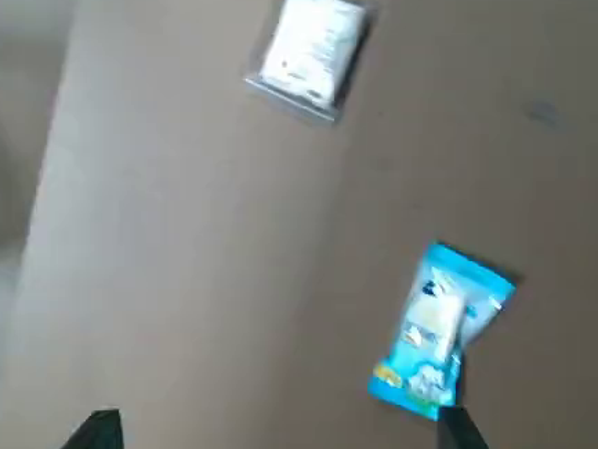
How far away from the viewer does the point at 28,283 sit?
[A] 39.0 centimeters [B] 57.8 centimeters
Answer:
[B]
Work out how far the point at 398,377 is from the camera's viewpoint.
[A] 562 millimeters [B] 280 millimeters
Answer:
[A]
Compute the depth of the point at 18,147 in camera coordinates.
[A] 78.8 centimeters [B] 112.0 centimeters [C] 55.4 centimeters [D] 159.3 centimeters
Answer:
[C]
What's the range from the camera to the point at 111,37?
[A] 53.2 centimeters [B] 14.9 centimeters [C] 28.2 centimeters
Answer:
[A]
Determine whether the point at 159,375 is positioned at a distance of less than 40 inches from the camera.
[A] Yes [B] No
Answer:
[A]
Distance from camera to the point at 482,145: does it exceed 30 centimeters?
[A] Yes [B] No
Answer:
[A]
